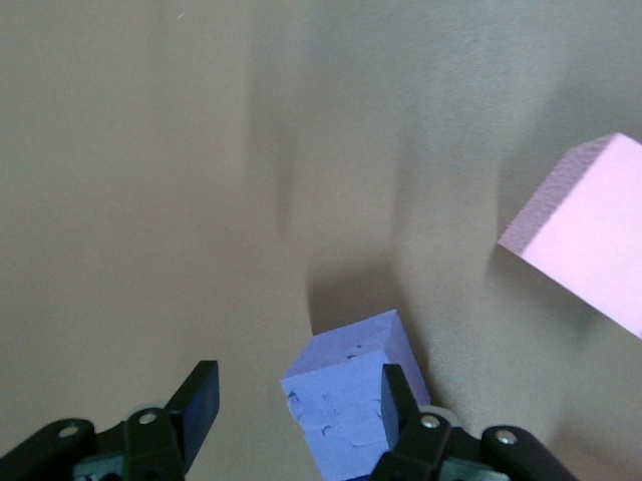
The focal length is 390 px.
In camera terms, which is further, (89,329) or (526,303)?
(89,329)

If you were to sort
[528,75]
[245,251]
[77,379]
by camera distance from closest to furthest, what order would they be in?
[528,75], [245,251], [77,379]

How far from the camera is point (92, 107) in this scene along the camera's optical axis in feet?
0.907

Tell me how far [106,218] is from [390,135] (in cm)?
21.4

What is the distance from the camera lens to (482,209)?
0.219 meters

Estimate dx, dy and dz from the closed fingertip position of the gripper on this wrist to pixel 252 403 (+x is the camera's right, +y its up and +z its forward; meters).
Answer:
(-0.041, -0.051, 0.113)

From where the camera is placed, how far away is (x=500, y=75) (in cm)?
20.7

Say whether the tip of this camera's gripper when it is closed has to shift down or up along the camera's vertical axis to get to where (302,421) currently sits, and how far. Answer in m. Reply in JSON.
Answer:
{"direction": "down", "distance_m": 0.029}

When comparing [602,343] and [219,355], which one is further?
[219,355]

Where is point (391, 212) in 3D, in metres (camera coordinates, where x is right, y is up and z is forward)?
(0.040, 0.019, 0.233)

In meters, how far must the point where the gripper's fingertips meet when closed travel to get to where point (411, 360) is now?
0.092

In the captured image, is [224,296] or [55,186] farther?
[55,186]

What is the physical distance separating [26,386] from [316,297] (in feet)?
0.916

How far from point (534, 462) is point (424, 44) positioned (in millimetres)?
204

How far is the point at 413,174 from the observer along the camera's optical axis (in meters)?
0.226

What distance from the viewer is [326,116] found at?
0.235m

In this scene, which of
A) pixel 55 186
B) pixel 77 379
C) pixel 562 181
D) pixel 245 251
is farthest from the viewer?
pixel 77 379

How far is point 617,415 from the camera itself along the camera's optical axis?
216mm

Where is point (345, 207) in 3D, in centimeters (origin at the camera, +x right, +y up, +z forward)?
(1.3, 2.3, 23.9)

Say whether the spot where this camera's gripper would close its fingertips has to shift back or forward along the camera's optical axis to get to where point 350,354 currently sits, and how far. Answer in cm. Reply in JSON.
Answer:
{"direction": "forward", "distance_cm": 3.1}

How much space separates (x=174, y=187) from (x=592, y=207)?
24.1cm

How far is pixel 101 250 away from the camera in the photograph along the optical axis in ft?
0.957

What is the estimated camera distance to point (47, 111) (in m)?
0.287

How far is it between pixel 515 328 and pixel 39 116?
0.361m

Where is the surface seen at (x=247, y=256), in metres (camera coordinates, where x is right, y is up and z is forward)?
(-0.052, -0.008, 0.261)

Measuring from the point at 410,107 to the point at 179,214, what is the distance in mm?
168

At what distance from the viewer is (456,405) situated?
23.9 centimetres
